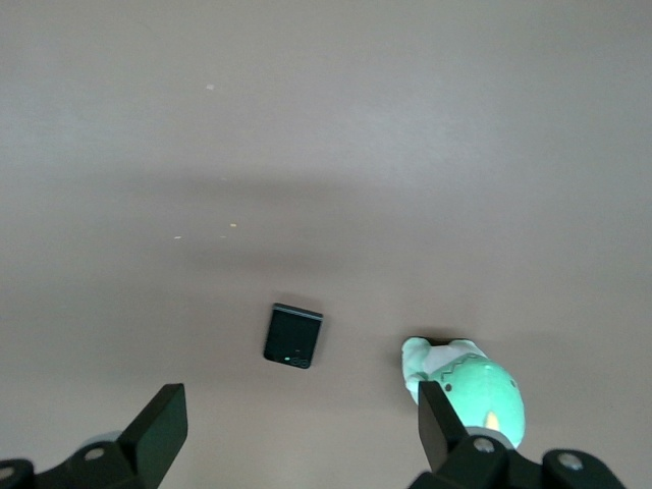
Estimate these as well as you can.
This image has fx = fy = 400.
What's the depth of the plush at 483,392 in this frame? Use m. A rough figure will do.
Looks like 0.40 m.
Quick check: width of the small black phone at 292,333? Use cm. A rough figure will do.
Close to 7 cm.
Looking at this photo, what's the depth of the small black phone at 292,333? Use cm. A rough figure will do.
The depth is 56 cm.
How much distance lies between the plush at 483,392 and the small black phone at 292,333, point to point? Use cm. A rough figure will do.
That's roughly 26 cm.
